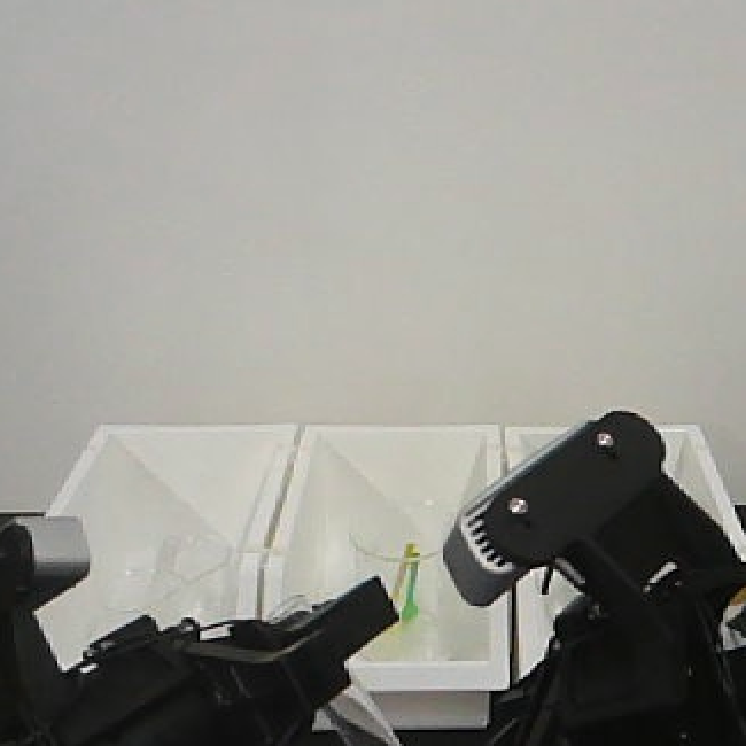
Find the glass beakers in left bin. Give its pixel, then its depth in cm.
(198, 554), 89.9 cm
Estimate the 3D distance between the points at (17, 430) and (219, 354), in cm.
19.5
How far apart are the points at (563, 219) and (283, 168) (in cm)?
21.9
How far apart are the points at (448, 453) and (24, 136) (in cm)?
40.3
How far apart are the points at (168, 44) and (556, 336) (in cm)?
37.0
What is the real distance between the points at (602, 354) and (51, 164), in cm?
45.6
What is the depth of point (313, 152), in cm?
85.6
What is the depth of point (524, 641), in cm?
71.2
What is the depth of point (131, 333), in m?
0.917
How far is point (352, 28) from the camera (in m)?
0.821
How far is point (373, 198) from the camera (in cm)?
87.1
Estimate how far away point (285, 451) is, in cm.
86.4
